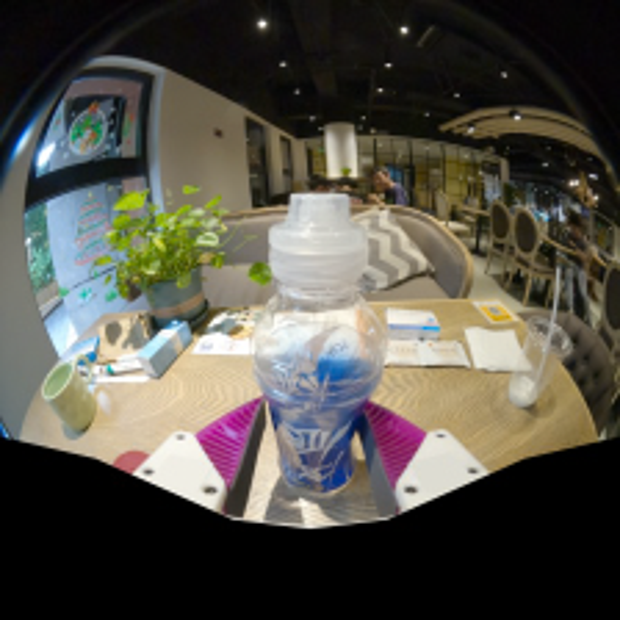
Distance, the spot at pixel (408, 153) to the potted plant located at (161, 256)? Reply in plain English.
That's roughly 6.54 metres.
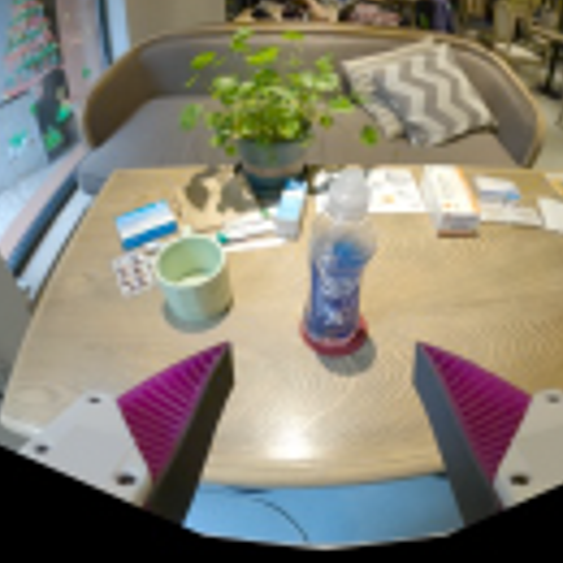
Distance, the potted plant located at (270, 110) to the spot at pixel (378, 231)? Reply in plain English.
That's roughly 0.28 metres.
